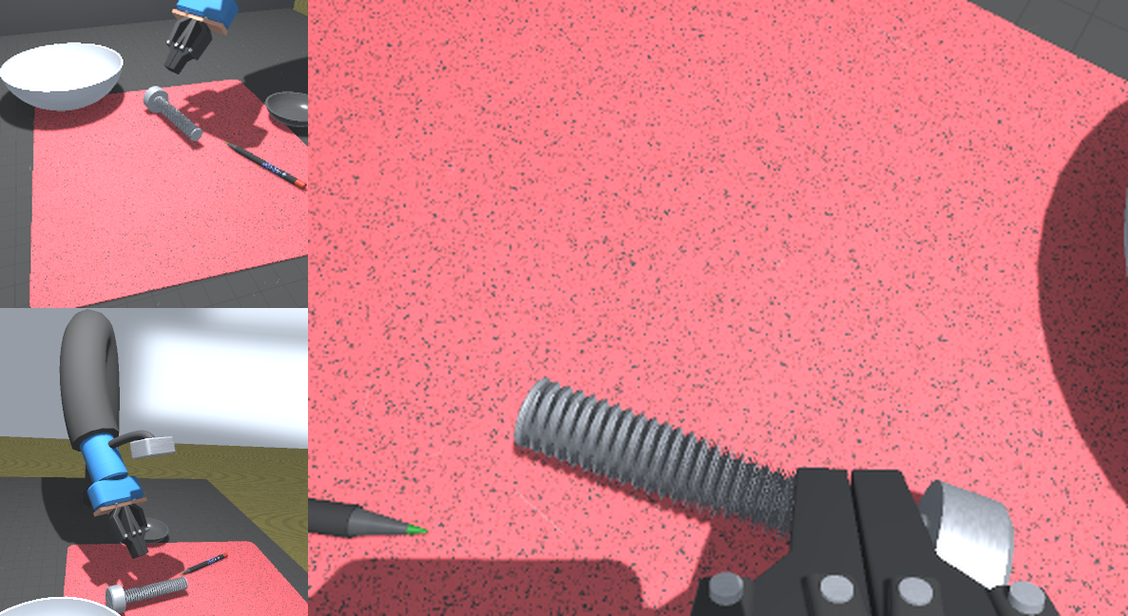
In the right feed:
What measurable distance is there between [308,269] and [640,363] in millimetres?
110

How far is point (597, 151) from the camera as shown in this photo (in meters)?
0.258

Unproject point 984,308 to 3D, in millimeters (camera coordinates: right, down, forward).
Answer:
(85, 0, 237)

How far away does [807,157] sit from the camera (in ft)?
0.844

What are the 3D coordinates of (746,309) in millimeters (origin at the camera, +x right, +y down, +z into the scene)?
(9, 1, 237)

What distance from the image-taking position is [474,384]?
22.8 centimetres

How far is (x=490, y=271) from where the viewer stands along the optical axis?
0.793ft

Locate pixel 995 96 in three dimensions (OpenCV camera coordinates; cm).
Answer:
(10.1, -7.7, 26.7)

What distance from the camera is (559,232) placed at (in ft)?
0.809

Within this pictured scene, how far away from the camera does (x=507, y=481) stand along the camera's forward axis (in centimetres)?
21.8

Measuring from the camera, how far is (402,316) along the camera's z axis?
0.775ft

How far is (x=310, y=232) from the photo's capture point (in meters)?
0.247

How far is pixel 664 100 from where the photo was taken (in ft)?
0.871
